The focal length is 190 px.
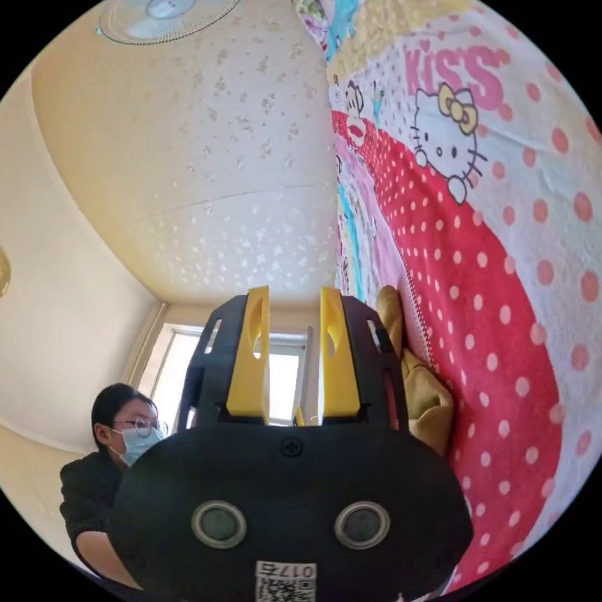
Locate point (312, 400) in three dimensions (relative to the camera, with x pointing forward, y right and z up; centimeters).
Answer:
(152.4, 10.2, -83.3)

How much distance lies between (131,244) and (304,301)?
1.85 metres

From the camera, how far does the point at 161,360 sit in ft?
6.79

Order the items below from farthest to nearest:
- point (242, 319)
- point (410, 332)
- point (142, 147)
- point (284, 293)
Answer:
point (284, 293), point (142, 147), point (410, 332), point (242, 319)

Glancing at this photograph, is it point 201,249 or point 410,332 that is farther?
point 201,249

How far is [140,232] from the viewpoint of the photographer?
1292 mm

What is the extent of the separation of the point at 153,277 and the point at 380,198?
2435 millimetres

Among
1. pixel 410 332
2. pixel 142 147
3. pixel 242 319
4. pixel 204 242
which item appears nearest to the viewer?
pixel 242 319

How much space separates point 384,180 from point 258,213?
1082mm

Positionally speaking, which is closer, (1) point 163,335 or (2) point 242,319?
(2) point 242,319

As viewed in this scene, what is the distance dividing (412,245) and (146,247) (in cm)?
207.4

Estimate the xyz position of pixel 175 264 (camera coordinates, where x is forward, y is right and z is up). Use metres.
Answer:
(1.633, -1.222, 0.349)

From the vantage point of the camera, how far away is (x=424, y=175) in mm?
113

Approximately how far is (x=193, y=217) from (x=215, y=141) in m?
0.59

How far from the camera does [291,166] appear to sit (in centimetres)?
87.2

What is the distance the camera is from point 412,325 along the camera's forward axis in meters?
0.17

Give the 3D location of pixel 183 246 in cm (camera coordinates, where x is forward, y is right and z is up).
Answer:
(142.7, -99.3, 45.9)

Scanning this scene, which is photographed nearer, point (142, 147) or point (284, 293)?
point (142, 147)

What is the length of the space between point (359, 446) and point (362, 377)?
0.03 metres

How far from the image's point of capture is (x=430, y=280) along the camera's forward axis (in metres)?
0.13

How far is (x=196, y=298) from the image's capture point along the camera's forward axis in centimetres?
212.2

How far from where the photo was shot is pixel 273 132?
720 millimetres

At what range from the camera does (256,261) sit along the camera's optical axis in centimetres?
152.9
